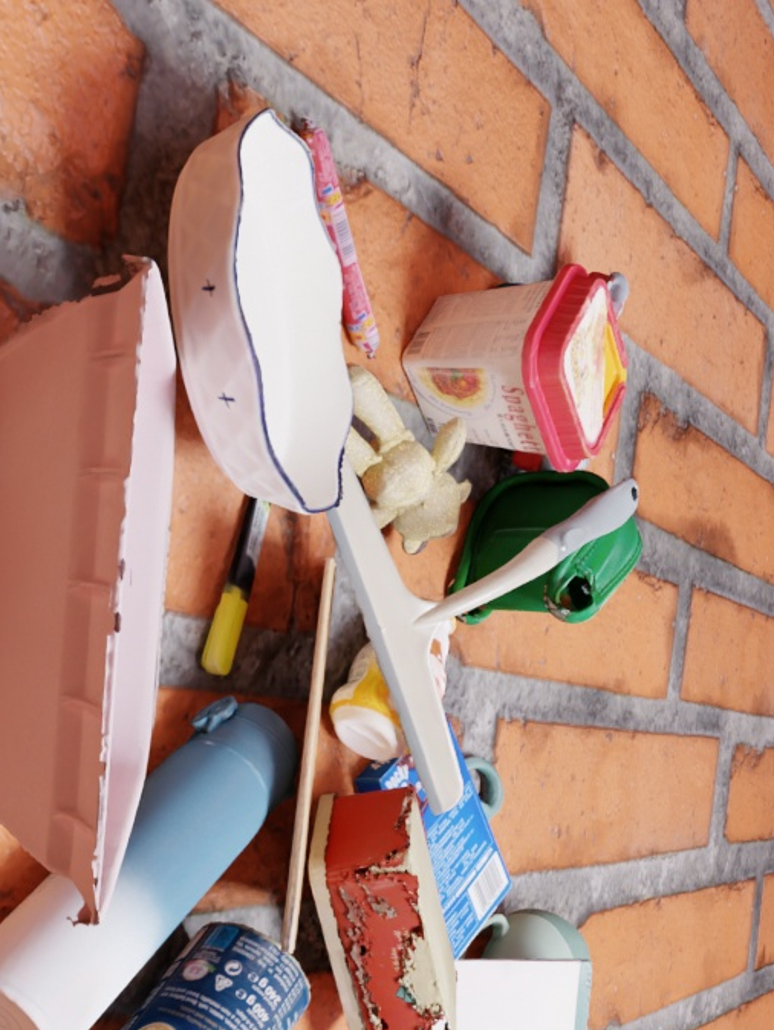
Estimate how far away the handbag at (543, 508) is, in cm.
102.1
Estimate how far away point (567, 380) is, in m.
1.079
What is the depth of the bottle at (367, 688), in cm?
91.0
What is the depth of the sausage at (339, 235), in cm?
85.2
